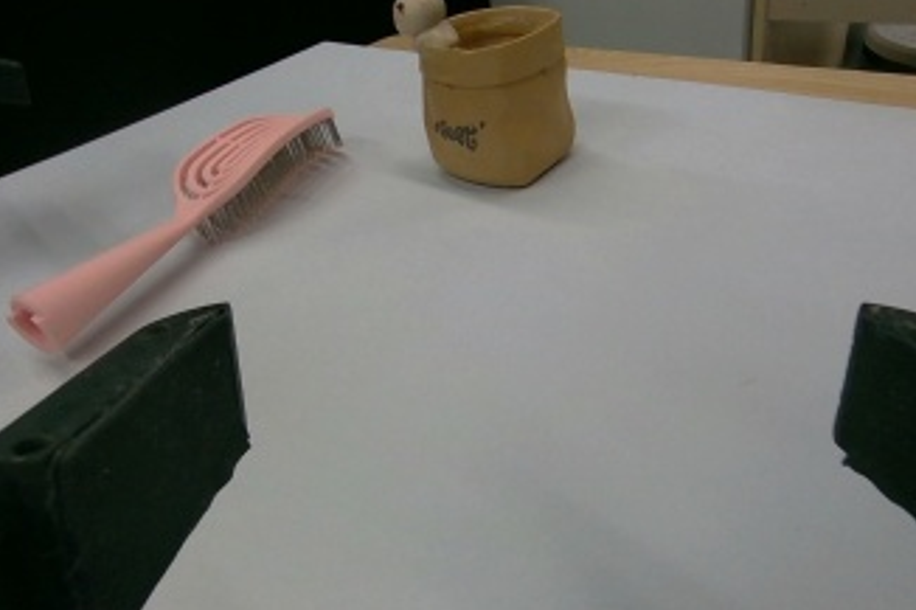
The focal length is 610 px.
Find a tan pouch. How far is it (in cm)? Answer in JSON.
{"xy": [498, 94], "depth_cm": 29.7}
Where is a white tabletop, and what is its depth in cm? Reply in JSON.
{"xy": [675, 369], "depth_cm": 20.8}
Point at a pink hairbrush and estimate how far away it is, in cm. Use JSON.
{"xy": [189, 215], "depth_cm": 32.9}
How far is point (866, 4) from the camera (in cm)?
120.5
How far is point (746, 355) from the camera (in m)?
0.207
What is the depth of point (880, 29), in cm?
159.8
